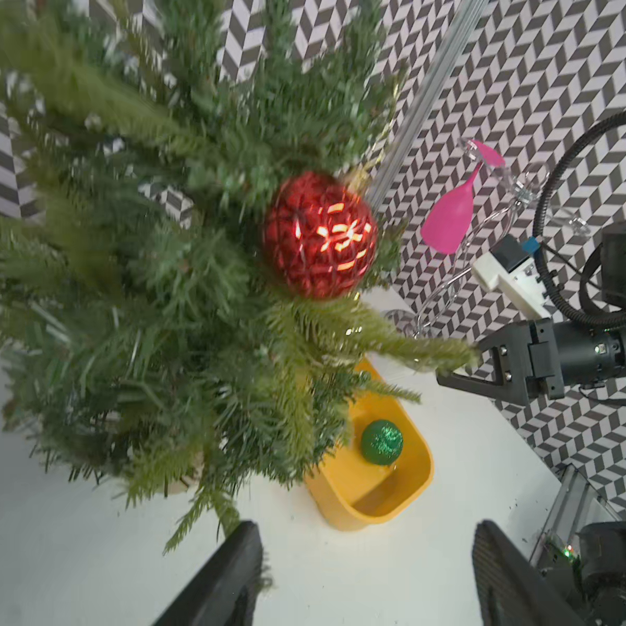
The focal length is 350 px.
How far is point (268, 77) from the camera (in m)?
0.17
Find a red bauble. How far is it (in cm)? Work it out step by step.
Pixel: (319, 238)
Edge pixels: (274, 203), (364, 273)
Apparent size = sqrt((364 - 274)^2 + (273 - 203)^2) = 114 px
Actual size: about 4.9 cm
Depth = focal length * actual size / apparent size = 350 * 4.9 / 114 = 15.0 cm
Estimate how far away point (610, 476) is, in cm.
67.6
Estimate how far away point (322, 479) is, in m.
0.38
